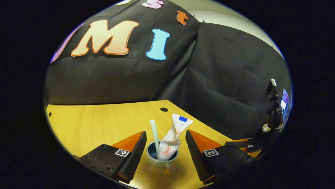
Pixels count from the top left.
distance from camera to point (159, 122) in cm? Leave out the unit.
45.4

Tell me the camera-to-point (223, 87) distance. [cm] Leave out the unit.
63.0

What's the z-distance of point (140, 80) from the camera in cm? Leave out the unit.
53.6

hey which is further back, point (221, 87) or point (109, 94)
point (221, 87)

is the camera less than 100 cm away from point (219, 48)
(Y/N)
Y

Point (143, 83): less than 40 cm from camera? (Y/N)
N

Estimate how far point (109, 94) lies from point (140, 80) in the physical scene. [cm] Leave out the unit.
23.5

